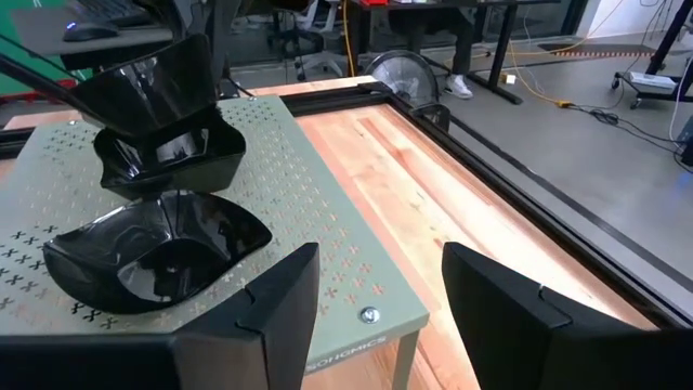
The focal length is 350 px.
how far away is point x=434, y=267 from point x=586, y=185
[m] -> 2.15 meters
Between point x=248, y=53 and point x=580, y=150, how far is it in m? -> 3.10 meters
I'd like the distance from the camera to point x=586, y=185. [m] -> 2.10 meters
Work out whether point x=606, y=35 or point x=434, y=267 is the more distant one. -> Point x=606, y=35
